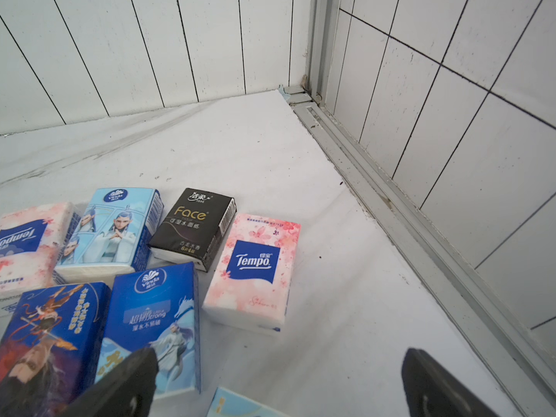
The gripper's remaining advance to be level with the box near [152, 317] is 47 millimeters.
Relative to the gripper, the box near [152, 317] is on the left.
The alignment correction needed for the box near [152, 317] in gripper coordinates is 76 millimeters left and 29 millimeters down.
